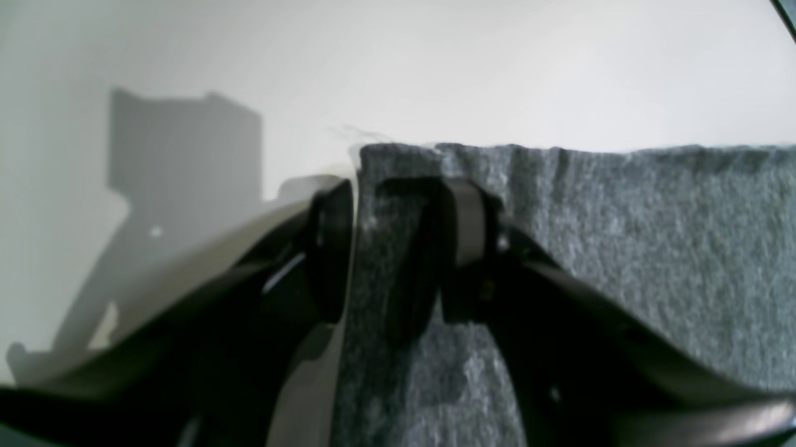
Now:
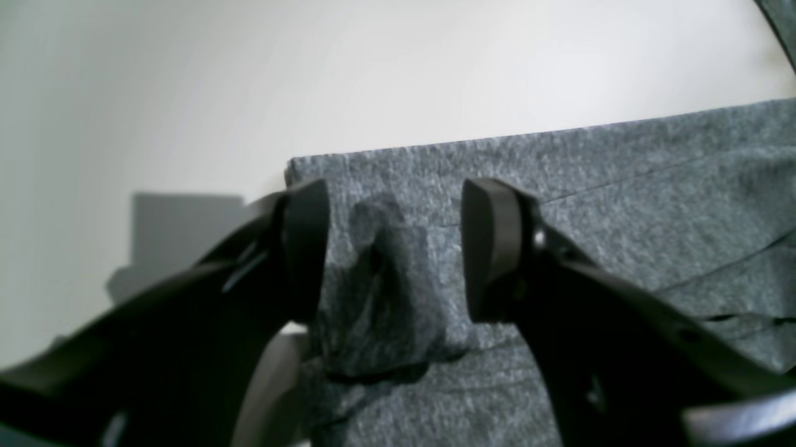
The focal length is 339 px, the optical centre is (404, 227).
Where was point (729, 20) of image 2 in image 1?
out of view
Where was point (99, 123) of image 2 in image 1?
out of view
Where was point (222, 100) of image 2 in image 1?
out of view
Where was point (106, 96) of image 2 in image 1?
out of view
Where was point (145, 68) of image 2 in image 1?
out of view
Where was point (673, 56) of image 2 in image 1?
out of view
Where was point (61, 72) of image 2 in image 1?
out of view
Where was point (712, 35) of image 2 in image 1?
out of view
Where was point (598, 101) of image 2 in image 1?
out of view
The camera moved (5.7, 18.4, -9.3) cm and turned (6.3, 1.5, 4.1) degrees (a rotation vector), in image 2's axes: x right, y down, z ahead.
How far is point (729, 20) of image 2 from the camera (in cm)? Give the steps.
Same point in image 1: out of view, so can't triangulate
Depth by eye ≈ 26.3 cm
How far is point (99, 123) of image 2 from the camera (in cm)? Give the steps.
Same point in image 1: out of view, so can't triangulate
Depth by eye ≈ 16.1 cm
